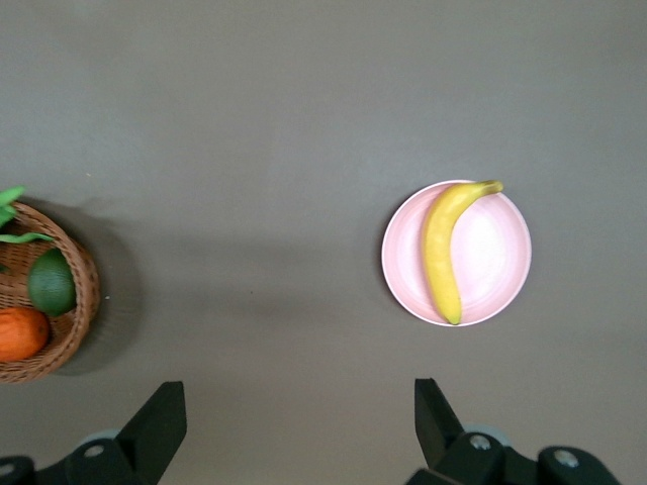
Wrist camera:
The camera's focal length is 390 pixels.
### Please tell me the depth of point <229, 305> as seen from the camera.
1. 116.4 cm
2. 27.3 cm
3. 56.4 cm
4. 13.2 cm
3

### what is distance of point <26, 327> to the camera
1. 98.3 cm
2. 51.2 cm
2

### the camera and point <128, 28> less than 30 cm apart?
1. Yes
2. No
2

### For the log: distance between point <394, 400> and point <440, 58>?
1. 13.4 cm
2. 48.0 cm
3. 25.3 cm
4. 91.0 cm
2

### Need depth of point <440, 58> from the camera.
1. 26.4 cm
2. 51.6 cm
2

